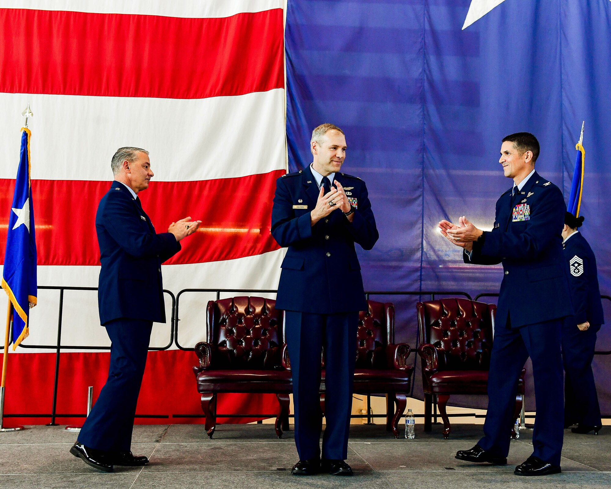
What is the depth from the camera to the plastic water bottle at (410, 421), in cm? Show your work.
Opposite edges: (409, 408), (409, 438)
True span across the line of sight ≈ 21.1 cm
Span in the image = 438 − 408 = 30 px
Focal length ≈ 620 px
Depth = focal length × true span ÷ span in the image = 620 × 21.1 ÷ 30 = 436.1 cm
